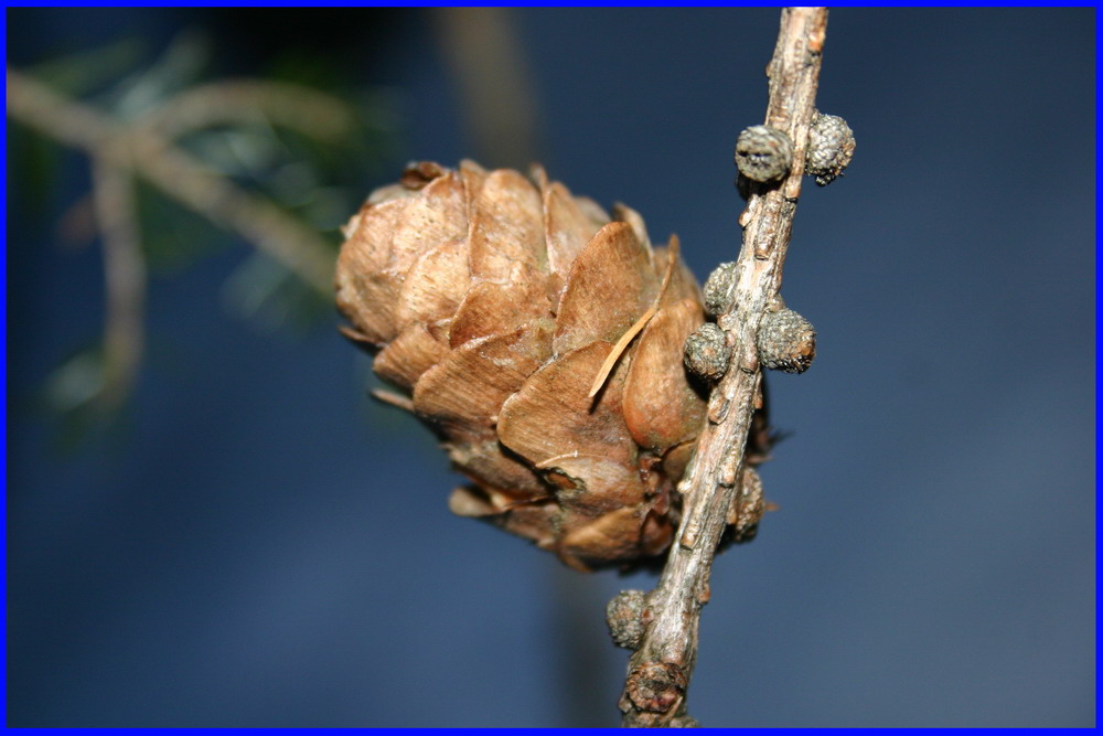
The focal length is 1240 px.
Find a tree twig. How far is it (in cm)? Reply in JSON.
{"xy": [730, 394], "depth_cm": 7.1}
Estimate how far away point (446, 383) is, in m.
0.073
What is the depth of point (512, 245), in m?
0.074
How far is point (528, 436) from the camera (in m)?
0.073
